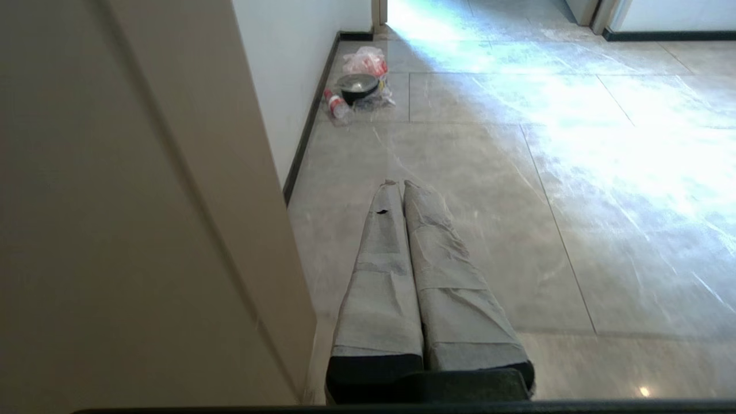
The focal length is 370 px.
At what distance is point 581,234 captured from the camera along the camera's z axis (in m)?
1.006

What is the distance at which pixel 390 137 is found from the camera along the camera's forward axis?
135.4 centimetres

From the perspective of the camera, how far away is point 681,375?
74.4 centimetres

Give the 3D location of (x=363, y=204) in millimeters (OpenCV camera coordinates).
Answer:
(-16, -30, 1118)

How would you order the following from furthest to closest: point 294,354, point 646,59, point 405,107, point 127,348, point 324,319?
point 646,59 > point 405,107 > point 324,319 > point 294,354 > point 127,348

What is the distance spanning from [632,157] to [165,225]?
4.672ft

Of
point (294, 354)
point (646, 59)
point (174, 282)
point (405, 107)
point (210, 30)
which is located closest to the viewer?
point (174, 282)

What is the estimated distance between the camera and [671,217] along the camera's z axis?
104.3 centimetres

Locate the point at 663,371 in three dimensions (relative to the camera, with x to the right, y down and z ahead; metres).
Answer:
(0.590, 0.314, 0.750)

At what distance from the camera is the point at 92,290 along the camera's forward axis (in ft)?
0.528

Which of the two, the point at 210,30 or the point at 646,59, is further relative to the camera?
the point at 646,59

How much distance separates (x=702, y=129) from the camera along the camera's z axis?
1334mm

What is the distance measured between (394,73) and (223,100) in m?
1.503

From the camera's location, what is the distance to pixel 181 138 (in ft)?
0.812

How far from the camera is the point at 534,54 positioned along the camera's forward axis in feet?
5.953

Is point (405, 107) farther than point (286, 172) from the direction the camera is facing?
Yes

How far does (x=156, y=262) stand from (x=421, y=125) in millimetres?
1284

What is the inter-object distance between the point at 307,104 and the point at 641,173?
1.126m

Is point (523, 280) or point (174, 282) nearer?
point (174, 282)

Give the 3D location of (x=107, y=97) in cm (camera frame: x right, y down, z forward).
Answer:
(-12.2, -5.5, 17.5)

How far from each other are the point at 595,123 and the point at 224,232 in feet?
4.831

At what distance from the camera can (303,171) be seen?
4.032 ft

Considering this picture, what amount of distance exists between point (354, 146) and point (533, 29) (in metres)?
1.421
